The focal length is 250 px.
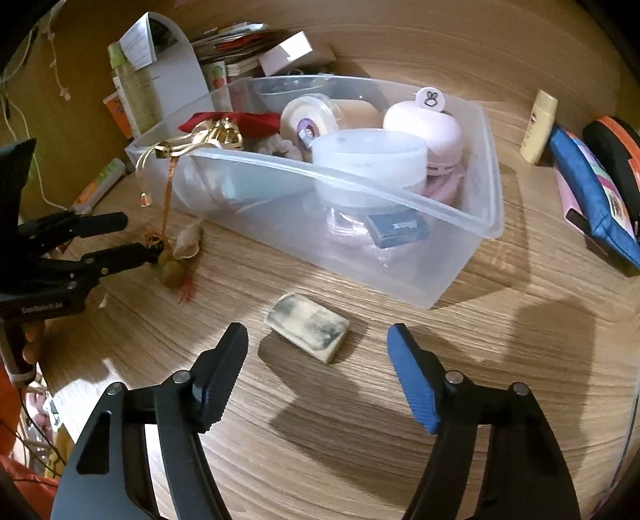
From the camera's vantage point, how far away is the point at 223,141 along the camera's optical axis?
13.5cm

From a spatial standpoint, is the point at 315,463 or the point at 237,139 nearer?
the point at 315,463

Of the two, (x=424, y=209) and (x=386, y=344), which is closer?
(x=424, y=209)

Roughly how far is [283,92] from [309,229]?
0.654 feet

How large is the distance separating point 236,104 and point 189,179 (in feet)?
0.503

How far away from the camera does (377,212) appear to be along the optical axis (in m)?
0.089

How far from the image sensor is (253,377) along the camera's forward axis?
117 millimetres

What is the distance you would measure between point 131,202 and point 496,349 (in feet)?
1.233

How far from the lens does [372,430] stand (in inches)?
3.78

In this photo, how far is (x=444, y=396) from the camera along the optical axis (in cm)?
6.4

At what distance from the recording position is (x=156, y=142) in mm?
168

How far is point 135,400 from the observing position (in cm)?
5.8

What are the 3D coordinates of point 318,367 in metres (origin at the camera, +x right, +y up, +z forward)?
(0.001, -0.051, 0.118)

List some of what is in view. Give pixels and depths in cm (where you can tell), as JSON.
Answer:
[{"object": "cream bottle", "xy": [539, 127]}, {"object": "dirty white eraser", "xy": [307, 322], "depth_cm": 12.1}, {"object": "orange-black case", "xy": [616, 160]}, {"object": "blue pouch", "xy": [592, 192]}, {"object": "clear plastic bin", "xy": [460, 256]}]

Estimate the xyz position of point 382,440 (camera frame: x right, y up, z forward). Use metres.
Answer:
(0.031, -0.082, 0.092)

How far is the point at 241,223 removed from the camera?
16.1 cm

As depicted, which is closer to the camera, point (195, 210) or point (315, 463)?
point (315, 463)

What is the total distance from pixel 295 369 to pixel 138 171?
163 mm
